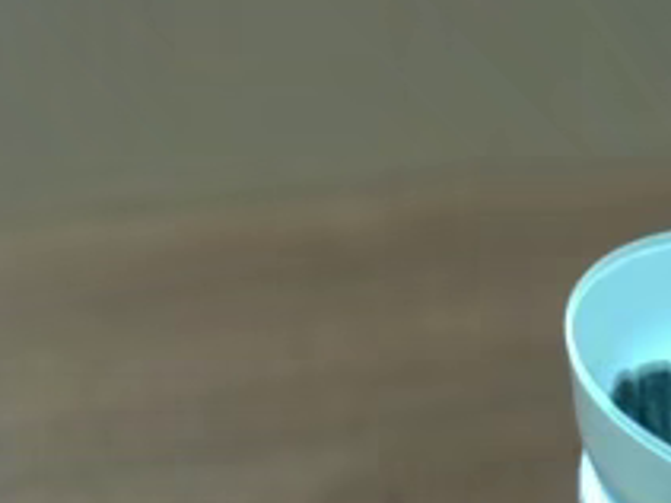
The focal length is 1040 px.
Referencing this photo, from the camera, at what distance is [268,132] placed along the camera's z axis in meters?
0.663

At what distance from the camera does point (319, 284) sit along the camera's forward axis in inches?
23.39

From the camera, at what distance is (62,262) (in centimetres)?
62.5

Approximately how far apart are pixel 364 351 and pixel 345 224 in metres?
0.132

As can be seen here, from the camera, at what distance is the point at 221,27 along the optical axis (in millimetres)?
625

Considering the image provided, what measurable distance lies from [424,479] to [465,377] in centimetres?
7.6

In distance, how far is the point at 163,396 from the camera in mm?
514

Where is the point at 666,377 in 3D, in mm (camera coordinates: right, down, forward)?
(139, 53, 424)

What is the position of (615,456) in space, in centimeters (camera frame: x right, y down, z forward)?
(9.6, 7.0, 34.5)

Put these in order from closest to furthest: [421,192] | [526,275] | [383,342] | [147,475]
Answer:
1. [147,475]
2. [383,342]
3. [526,275]
4. [421,192]

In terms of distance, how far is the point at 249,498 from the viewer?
450mm

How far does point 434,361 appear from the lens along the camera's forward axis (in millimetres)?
528

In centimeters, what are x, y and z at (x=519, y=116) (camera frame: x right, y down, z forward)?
(12.2, -8.8, 68.2)

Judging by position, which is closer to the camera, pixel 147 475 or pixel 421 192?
pixel 147 475

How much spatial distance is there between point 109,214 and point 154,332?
13.8cm

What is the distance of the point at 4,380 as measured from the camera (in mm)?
529

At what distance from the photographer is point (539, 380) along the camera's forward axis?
512mm

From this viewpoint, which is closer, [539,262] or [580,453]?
[580,453]

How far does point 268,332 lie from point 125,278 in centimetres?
10.5

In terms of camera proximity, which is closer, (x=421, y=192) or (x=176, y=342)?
(x=176, y=342)

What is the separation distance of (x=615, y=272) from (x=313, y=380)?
0.566 feet

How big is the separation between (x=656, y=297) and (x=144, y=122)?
348mm

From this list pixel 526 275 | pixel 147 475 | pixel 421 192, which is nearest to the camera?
pixel 147 475
